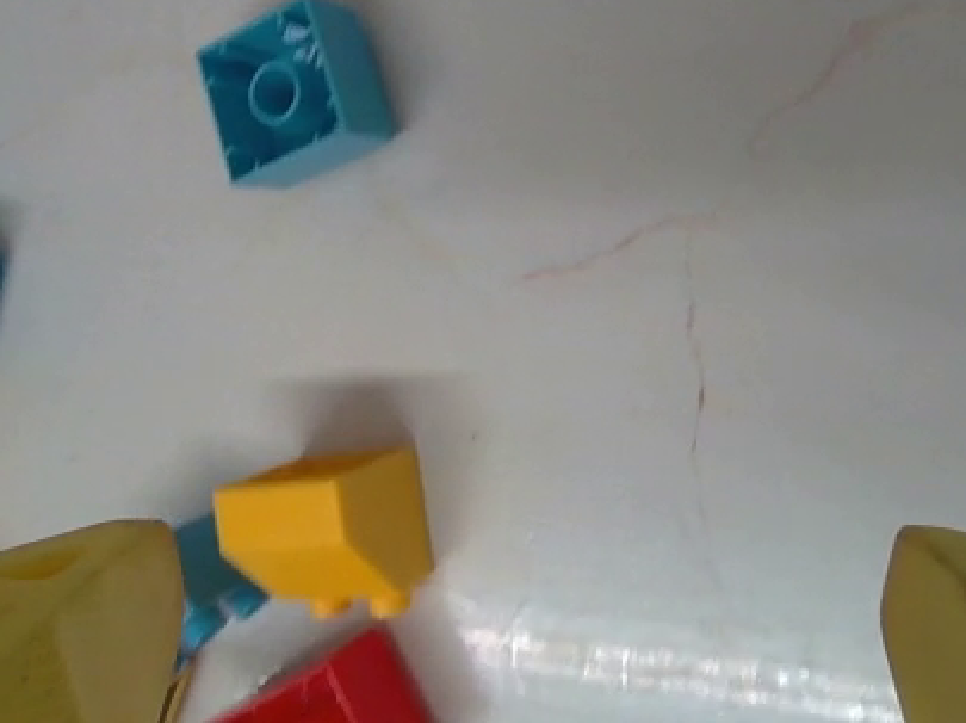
- From the camera's point of view, which way should the gripper move to get away from the blue brick at pixel (294, 82), left or right?
- Right.
- Imagine arms parked at each side of the frame. Which arm, left or right, would need to stretch less to reach the blue brick at pixel (294, 82)?
- Left.
- Trimming the image upward from its lower edge, which of the yellow hollow lego at pixel (330, 528) or the blue brick at pixel (294, 82) is the first to be trimmed off?
- The yellow hollow lego.
